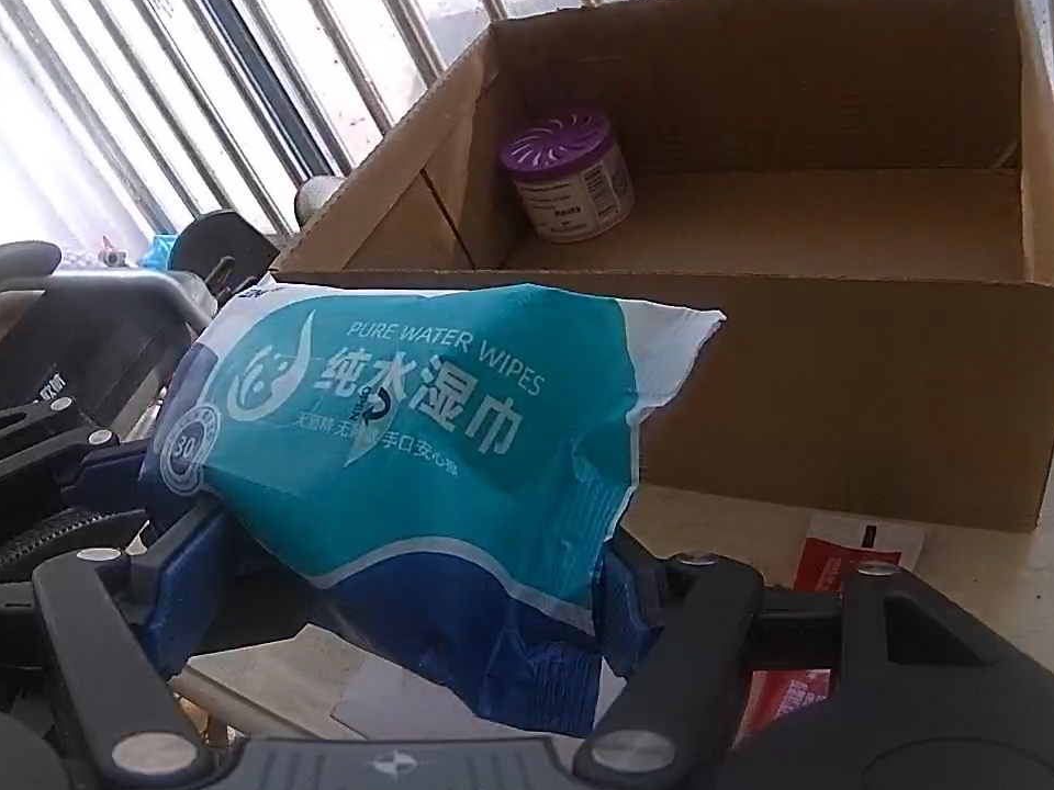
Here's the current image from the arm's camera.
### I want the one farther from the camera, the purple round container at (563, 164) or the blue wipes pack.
The purple round container

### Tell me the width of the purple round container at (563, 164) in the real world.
Approx. 6.2 cm

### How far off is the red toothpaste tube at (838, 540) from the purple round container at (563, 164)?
Approx. 25.3 cm

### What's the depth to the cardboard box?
Approx. 38.0 cm

